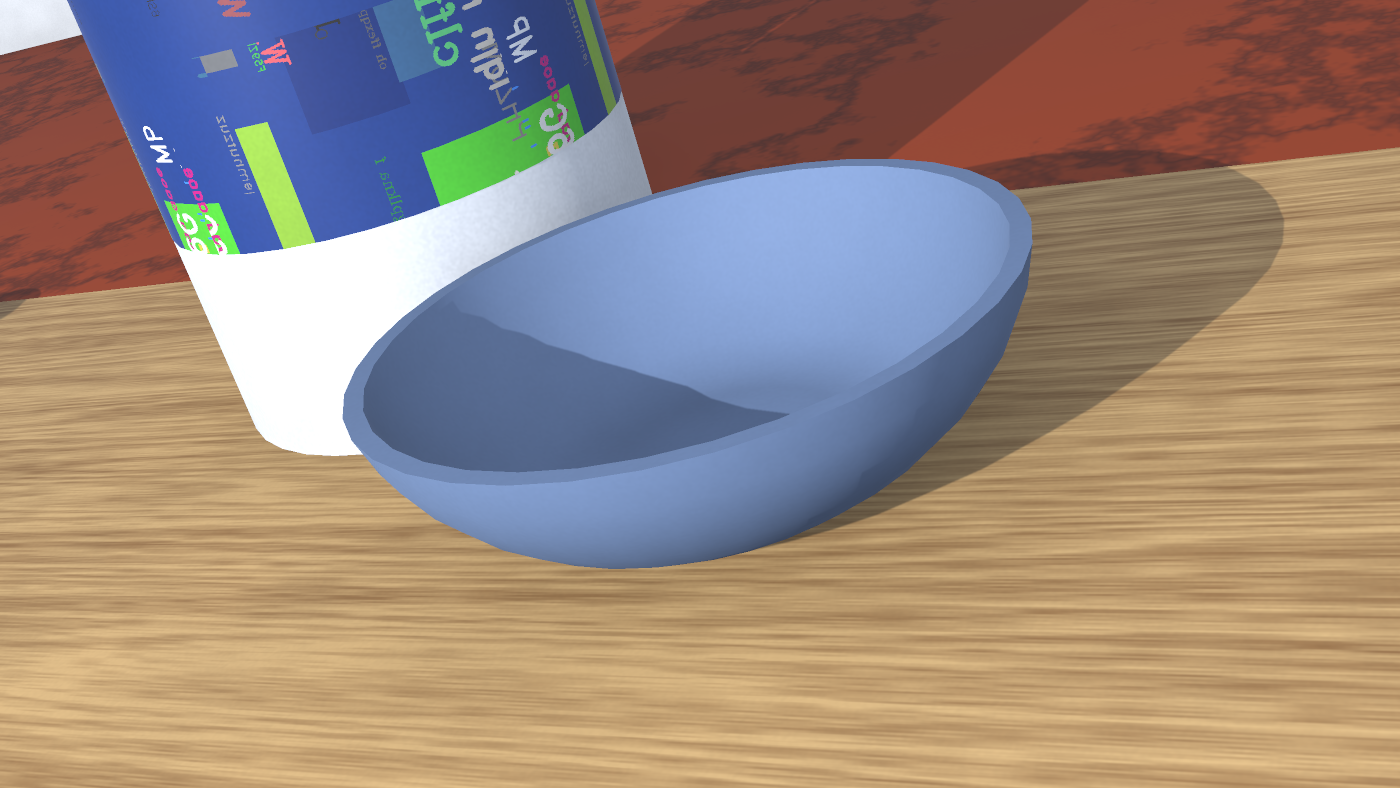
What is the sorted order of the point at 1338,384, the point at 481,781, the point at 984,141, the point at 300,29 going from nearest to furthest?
the point at 481,781 < the point at 1338,384 < the point at 300,29 < the point at 984,141

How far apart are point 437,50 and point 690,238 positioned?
5.2 centimetres

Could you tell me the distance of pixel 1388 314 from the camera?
23.0cm

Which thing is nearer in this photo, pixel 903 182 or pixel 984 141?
pixel 903 182

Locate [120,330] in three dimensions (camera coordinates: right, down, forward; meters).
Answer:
(-0.141, -0.015, 0.390)

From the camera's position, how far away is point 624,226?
27.2 centimetres

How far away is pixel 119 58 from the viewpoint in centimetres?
26.3

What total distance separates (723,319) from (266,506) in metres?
0.085

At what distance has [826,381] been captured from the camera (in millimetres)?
251

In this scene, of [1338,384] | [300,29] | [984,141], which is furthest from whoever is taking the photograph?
[984,141]

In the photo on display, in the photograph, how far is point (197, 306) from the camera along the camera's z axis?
0.390m

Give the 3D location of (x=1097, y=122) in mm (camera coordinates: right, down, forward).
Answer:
(84, -57, 339)

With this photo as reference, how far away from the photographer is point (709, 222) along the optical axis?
0.272m

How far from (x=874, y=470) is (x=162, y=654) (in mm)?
113

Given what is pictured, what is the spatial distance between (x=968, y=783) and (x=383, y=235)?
0.468ft

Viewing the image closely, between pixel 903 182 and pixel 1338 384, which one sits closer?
pixel 1338 384

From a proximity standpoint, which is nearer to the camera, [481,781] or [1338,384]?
[481,781]

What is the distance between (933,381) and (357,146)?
0.368 feet

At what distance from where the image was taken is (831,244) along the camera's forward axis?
264mm

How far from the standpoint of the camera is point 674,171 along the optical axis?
38.8cm

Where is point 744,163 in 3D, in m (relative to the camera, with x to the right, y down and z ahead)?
(0.011, -0.054, 0.379)

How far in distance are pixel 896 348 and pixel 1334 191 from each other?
0.086m

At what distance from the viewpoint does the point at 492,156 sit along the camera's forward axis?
0.873 ft
